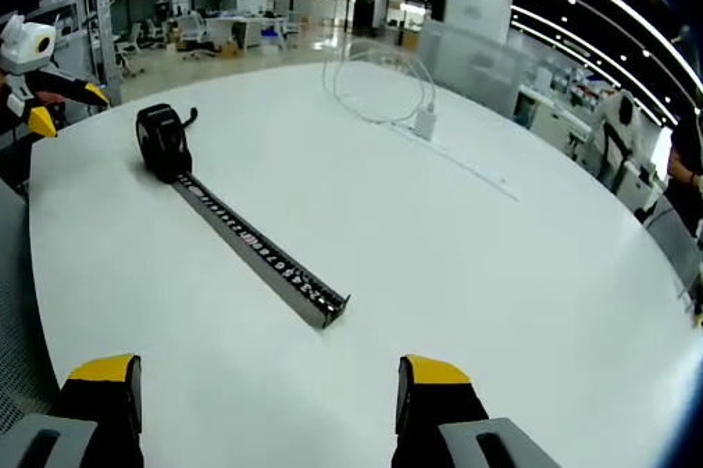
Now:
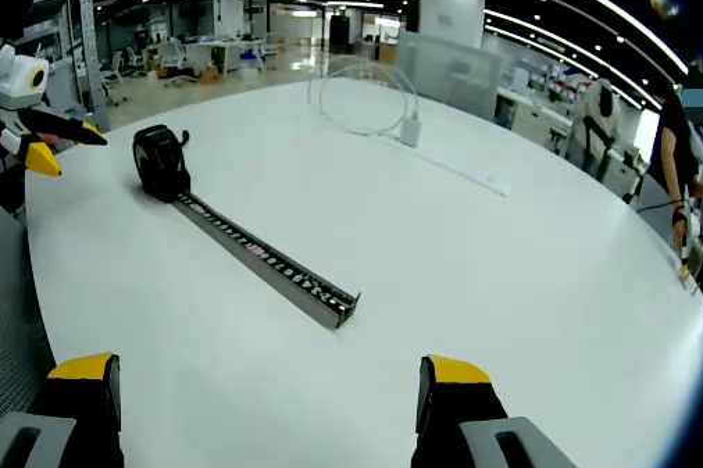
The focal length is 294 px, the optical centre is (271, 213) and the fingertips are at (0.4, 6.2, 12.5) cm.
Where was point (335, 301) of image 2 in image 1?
[323, 300]
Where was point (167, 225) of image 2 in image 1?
[165, 207]
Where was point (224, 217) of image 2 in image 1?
[221, 202]
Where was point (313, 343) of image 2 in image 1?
[301, 342]
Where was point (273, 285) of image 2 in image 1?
[263, 278]
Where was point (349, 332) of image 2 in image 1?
[337, 333]
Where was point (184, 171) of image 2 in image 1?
[185, 152]
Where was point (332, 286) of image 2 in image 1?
[322, 285]
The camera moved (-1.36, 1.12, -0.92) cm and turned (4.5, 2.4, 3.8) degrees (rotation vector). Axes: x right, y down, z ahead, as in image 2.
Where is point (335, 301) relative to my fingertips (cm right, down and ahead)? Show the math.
Same point in image 1: (323, 300)
Lens distortion: small
Without the rotation = (323, 300) rotated by (-4.5, -2.4, -3.8) degrees = (318, 322)
Shift in y = 322 - 301 = 21 px
Pixels from centre = 322 - 213 = 109 px
Depth = (focal length * move down - pixels from centre * move ahead) / shift = (294 * 1.12 - 109 * (-0.92)) / 21 = (329.28 - (-100.28)) / 21 = 429.56 / 21 = 20.5 cm
Right of the camera ~ 4.6 cm
Down from the camera ~ 6.4 cm
From the fingertips = (right, down, depth) - fingertips = (4.6, 6.4, 20.5) - (0.4, 6.2, 12.5) = (4.2, 0.2, 8.0) cm
Would the fingertips close on that exact spot? no
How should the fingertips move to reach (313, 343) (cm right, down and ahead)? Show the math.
Same point in image 1: (301, 342)
Lens distortion: small
Without the rotation = (301, 342) rotated by (-4.5, -2.4, -3.8) degrees = (299, 368)
Shift in y = 368 - 343 = 25 px
Pixels from centre = 368 - 213 = 155 px
Depth = (focal length * move down - pixels from centre * move ahead) / shift = (294 * 1.12 - 155 * (-0.92)) / 25 = (329.28 - (-142.6)) / 25 = 471.88 / 25 = 18.9 cm
Right of the camera ~ 2.9 cm
Down from the camera ~ 9.0 cm
From the fingertips = (right, down, depth) - fingertips = (2.9, 9.0, 18.9) - (0.4, 6.2, 12.5) = (2.5, 2.8, 6.4) cm
Would the fingertips close on that exact spot? no
